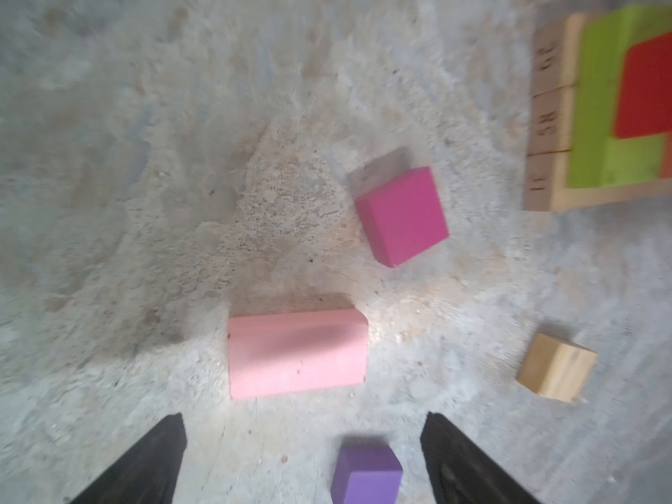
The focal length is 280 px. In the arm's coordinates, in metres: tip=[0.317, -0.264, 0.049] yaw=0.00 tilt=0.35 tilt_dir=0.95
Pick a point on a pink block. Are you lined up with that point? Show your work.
Pink block: at (297, 352)
Spot straight below the gripper: (287, 379)
Gap right in the image ≈ 0.005 m
Gap up in the image ≈ 0.011 m
Image right, in the arm's axes = (cos(yaw), sin(yaw)) = (cos(0.00), sin(0.00)) = (1.000, 0.000)
Image up, in the arm's axes = (-sin(yaw), cos(yaw)) = (0.000, 1.000)
Move = gap right × image right + gap up × image up = 0.005 × (1.000, 0.000) + 0.011 × (0.000, 1.000) = (0.005, 0.011) m
Target = tip + move = (0.317, -0.264) + (0.005, 0.011) = (0.322, -0.253) m
Length of the move = √(0.005² + 0.011²) = 0.012 m
Lined up (within 0.02 m)? 0.012 < 0.02, so yes
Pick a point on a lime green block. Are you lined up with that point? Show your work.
Lime green block: at (609, 162)
Spot straight below the gripper: (287, 379)
Gap right in the image ≈ 0.130 m
Gap up in the image ≈ 0.084 m
Image right, in the arm's axes = (cos(yaw), sin(yaw)) = (cos(0.00), sin(0.00)) = (1.000, 0.000)
Image up, in the arm's axes = (-sin(yaw), cos(yaw)) = (0.000, 1.000)
Move = gap right × image right + gap up × image up = 0.130 × (1.000, 0.000) + 0.084 × (0.000, 1.000) = (0.130, 0.084) m
Target = tip + move = (0.317, -0.264) + (0.130, 0.084) = (0.447, -0.180) m
Length of the move = √(0.130² + 0.084²) = 0.155 m
Lined up (within 0.02 m)? 0.155 ≥ 0.02, so no
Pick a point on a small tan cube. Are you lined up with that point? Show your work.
Small tan cube: at (558, 366)
Spot straight below the gripper: (287, 379)
Gap right in the image ≈ 0.149 m
Gap up in the image ≈ -0.012 m (measured in the arm's xy plane; from this camera angle, the point appears above the landing spot)
Image right, in the arm's axes = (cos(yaw), sin(yaw)) = (cos(0.00), sin(0.00)) = (1.000, 0.000)
Image up, in the arm's axes = (-sin(yaw), cos(yaw)) = (0.000, 1.000)
Move = gap right × image right + gap up × image up = 0.149 × (1.000, 0.000) + (-0.012) × (0.000, 1.000) = (0.149, -0.012) m
Target = tip + move = (0.317, -0.264) + (0.149, -0.012) = (0.466, -0.276) m
Length of the move = √(0.149² + (-0.012)²) = 0.149 m
Lined up (within 0.02 m)? 0.149 ≥ 0.02, so no
